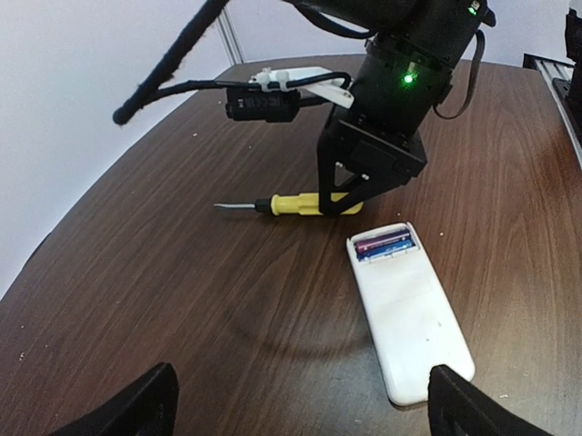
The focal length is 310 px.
vertically in the picture, does the white remote control at (x=416, y=335) go down or up to reach the yellow-handled screwdriver at (x=304, y=204)? -> Up.
is the white remote control at (x=416, y=335) on the left or right of the robot's hand in this shot? -> Right.
Toward the white remote control at (x=416, y=335): must the yellow-handled screwdriver at (x=304, y=204) shift left or right in the frame? -> Right.
